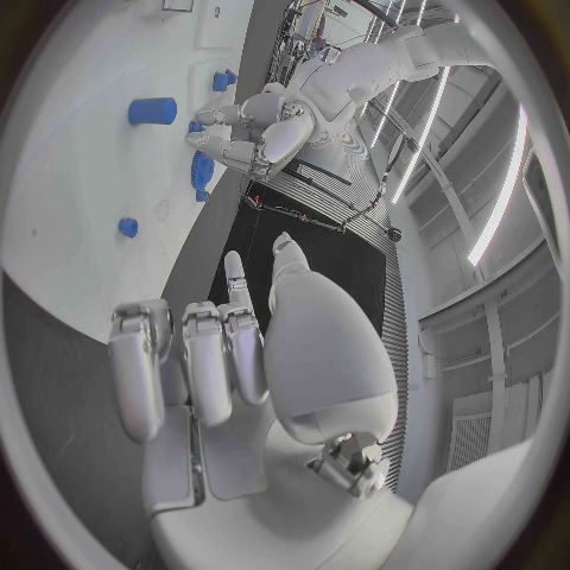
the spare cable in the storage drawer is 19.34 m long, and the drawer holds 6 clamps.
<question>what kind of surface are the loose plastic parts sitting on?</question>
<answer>they're on a smooth white tabletop.</answer>
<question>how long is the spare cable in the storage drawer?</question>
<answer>the spare cable is 19.34 m long.</answer>
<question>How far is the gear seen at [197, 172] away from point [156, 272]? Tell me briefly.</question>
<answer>Looks like 5.4 inches.</answer>
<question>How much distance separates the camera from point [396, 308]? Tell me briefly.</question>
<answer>The depth is 44.8 inches.</answer>
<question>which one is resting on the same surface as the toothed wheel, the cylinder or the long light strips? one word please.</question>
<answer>cylinder</answer>
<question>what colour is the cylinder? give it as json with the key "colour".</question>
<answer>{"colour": "blue"}</answer>
